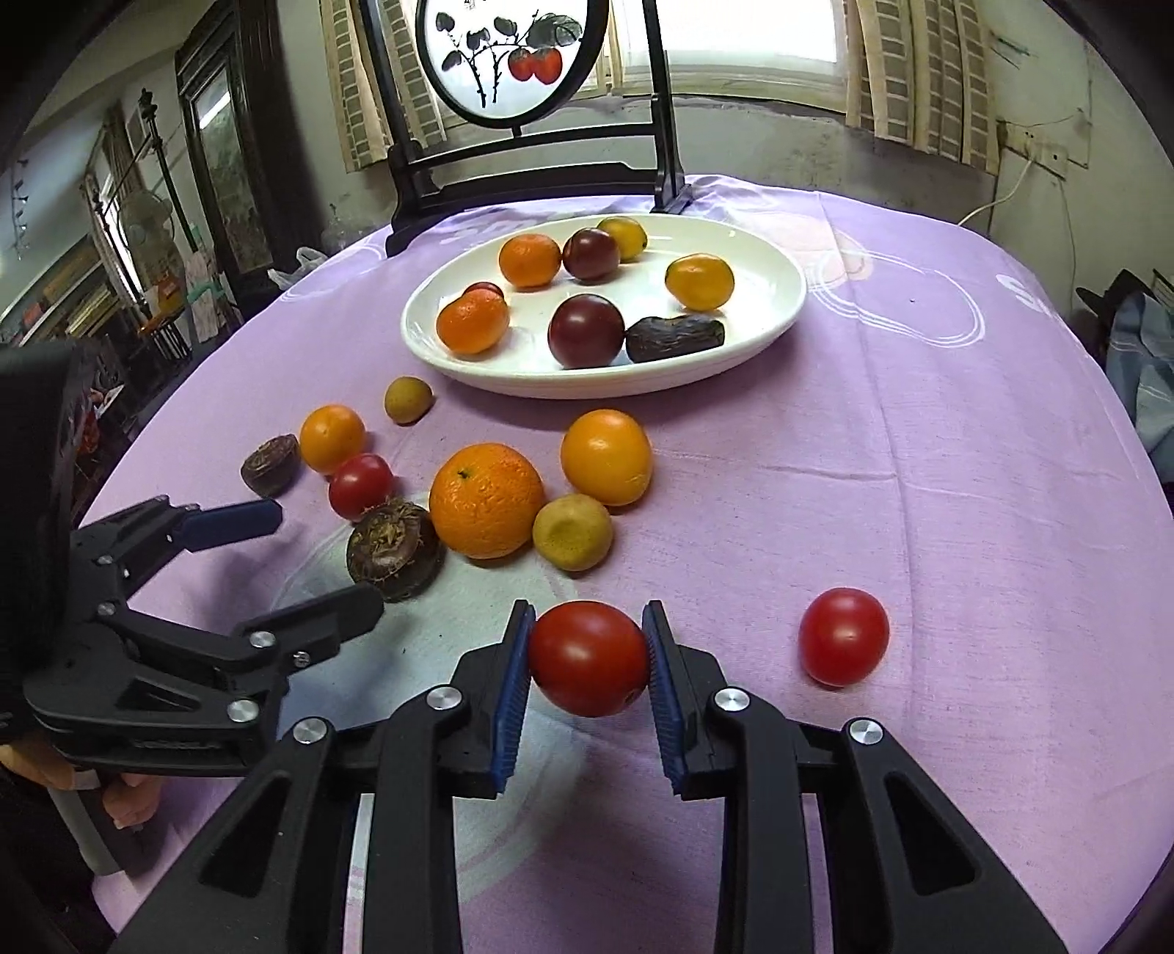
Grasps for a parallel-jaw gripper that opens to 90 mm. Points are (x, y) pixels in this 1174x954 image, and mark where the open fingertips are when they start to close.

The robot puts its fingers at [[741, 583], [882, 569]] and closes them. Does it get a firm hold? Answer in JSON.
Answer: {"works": false, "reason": "slips"}

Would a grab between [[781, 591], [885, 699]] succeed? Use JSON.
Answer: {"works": true}

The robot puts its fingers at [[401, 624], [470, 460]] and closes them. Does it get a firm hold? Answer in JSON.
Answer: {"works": false, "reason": "slips"}

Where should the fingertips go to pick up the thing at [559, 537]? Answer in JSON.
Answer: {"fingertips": [[504, 591], [543, 459]]}

